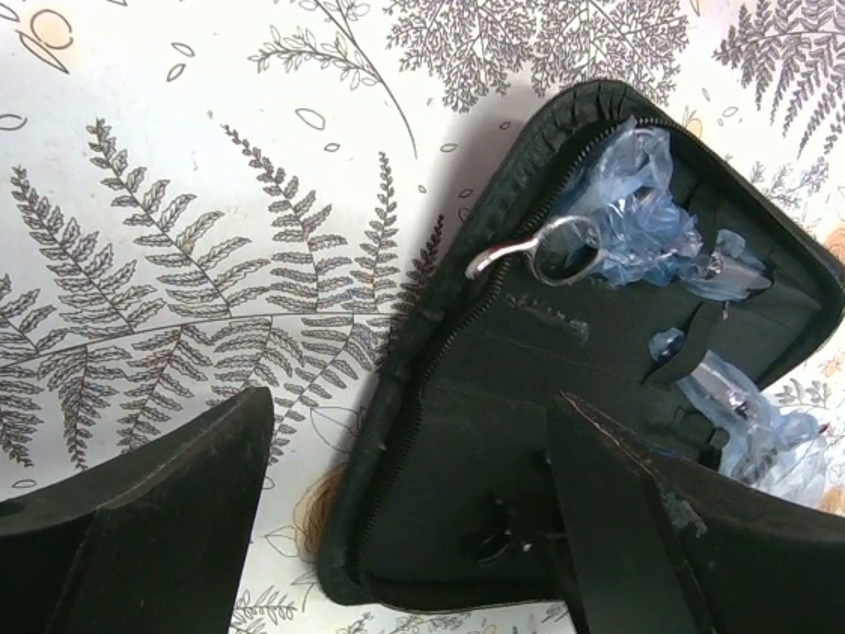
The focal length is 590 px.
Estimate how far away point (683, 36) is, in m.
0.208
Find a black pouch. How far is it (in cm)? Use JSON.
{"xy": [448, 451], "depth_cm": 21.1}
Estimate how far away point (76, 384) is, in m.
0.147
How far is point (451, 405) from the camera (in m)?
0.205
